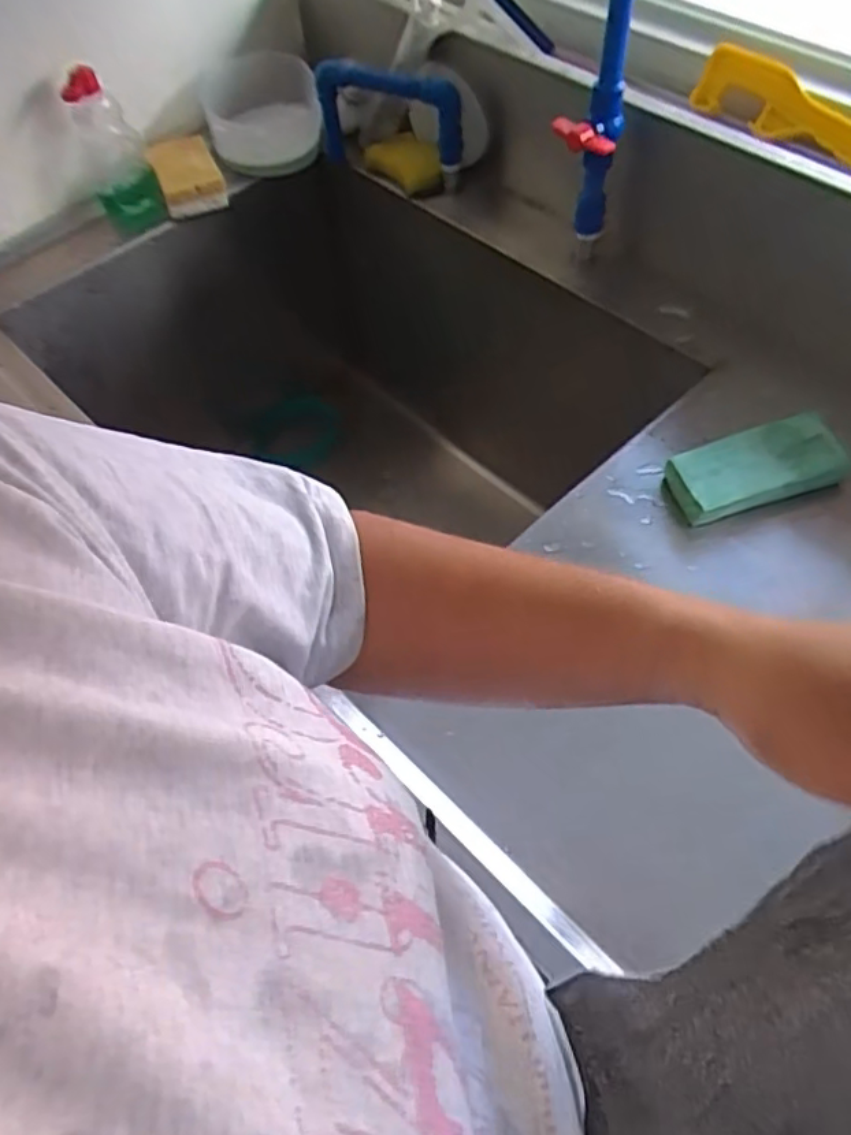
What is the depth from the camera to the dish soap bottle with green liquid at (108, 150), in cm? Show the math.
Opposite edges: (77, 64), (145, 231)
Actual span across the view ≈ 19.9 cm
Span in pixels = √((145 - 77)² + (231 - 64)²) = 180 px
Focal length ≈ 780 px
Depth = focal length × actual span / span in pixels = 780 × 19.9 / 180 = 86.2 cm
